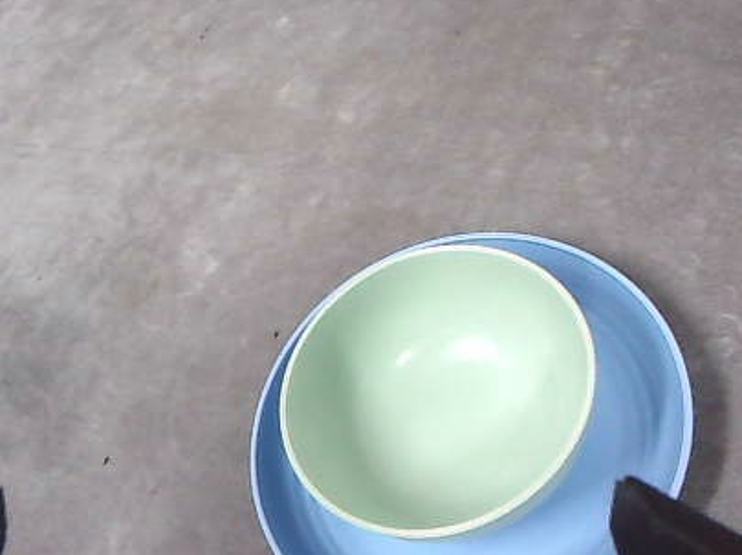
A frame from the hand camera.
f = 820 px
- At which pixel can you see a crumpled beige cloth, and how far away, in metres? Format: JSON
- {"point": null, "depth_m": null}
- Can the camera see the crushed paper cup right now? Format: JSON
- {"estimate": false}
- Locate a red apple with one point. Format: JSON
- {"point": null}
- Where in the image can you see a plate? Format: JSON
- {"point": [632, 422]}
